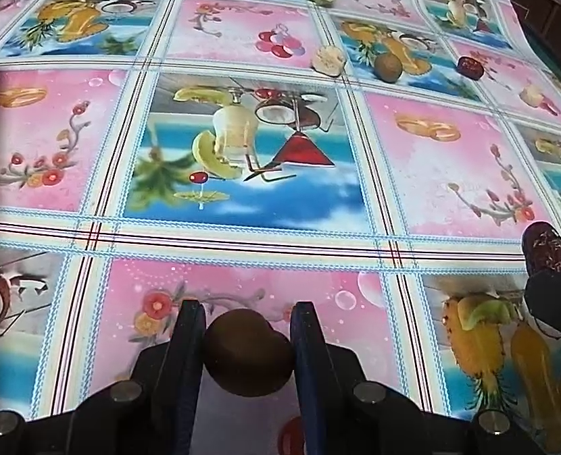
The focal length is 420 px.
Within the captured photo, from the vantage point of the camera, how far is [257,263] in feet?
0.599

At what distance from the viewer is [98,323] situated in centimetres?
15.0

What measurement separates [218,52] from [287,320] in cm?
21.0

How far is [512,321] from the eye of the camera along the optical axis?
0.613 ft

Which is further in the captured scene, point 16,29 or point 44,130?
point 16,29

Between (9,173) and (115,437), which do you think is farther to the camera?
(9,173)

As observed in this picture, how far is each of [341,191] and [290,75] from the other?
111 mm

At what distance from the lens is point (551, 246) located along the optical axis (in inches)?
5.26

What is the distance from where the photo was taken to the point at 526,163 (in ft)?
0.912

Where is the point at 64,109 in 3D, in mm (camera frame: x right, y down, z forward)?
(-131, -71, 223)

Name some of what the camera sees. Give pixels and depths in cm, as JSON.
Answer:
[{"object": "kiwi", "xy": [248, 352], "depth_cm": 10.5}]

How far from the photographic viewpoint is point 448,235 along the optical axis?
21.4cm

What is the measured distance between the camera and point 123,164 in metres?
0.204

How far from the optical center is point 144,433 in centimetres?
7.1

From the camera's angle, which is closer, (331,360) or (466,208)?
(331,360)

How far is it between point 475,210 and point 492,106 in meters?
0.147

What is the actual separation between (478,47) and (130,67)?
1.242 feet

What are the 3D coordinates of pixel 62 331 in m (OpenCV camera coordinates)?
(-0.085, 0.042, 0.144)
